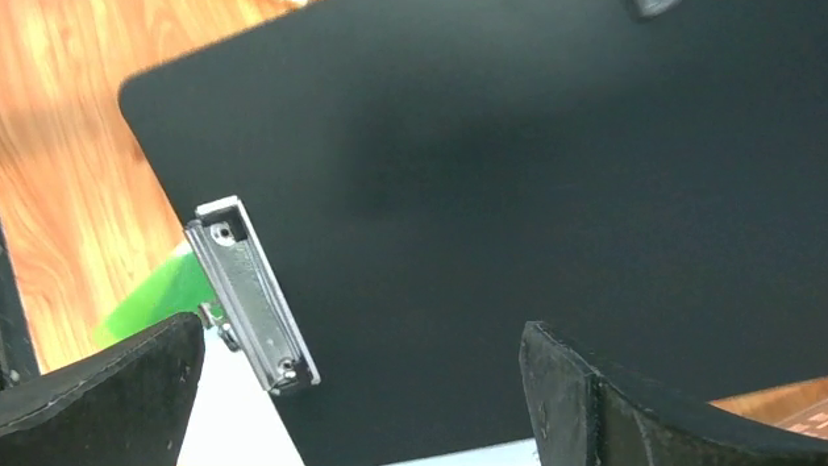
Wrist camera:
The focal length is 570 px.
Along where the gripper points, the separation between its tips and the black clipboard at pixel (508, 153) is nine centimetres.
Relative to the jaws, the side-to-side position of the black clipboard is five centimetres right.
